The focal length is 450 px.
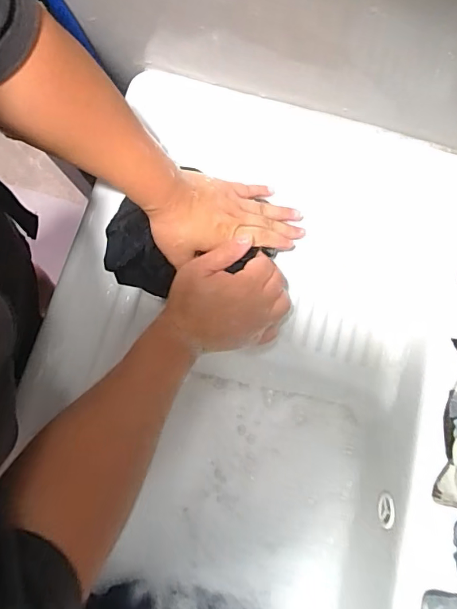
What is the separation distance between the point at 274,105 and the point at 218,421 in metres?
0.356

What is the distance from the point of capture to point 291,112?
1.444ft

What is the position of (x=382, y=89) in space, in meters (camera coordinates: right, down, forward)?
(0.141, -0.198, 0.376)

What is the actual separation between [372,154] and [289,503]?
0.387 meters

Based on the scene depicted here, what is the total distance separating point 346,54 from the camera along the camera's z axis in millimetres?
338

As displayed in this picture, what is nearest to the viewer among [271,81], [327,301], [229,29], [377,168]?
[229,29]

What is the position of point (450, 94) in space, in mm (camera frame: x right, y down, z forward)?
(194, -184, 360)

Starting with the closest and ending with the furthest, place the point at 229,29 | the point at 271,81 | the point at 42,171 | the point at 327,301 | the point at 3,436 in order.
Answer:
the point at 3,436, the point at 229,29, the point at 271,81, the point at 327,301, the point at 42,171

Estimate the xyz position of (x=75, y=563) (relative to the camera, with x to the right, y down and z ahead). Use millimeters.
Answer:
(-87, 140, 296)

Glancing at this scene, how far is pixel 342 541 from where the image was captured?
530 mm

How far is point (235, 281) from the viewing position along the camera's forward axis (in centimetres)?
40.8

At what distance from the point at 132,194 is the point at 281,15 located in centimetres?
19.1

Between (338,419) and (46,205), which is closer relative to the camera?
(338,419)

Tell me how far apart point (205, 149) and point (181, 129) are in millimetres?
37

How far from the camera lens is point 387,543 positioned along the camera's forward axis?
20.34 inches

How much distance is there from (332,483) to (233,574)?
13.6cm

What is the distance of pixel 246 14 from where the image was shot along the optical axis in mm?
317

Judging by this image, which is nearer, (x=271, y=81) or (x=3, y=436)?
(x=3, y=436)

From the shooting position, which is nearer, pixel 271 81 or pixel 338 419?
pixel 271 81

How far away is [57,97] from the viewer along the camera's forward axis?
28.6cm

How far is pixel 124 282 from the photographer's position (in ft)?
1.417

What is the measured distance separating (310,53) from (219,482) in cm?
45.1

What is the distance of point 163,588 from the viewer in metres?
0.532
